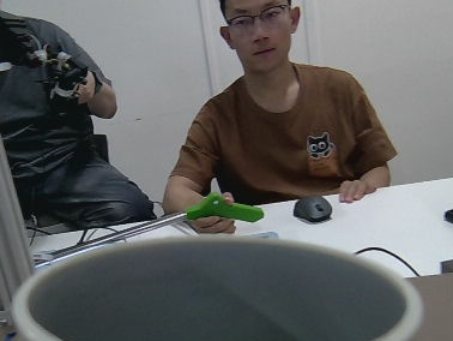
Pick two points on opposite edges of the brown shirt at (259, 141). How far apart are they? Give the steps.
Real span ≈ 53.2 cm
Edges: (177, 162), (374, 113)
Span in the image = √((374 − 177)² + (162 − 113)²) = 203 px
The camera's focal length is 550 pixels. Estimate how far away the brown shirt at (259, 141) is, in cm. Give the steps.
Distance from the camera = focal length × real span ÷ span in the image = 550 × 53.2 ÷ 203 = 144.1 cm
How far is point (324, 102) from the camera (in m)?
1.44
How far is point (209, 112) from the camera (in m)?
1.49
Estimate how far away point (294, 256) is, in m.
0.15
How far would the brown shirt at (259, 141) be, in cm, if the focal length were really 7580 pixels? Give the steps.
Distance from the camera = focal length × real span ÷ span in the image = 7580 × 53.2 ÷ 203 = 1986.5 cm
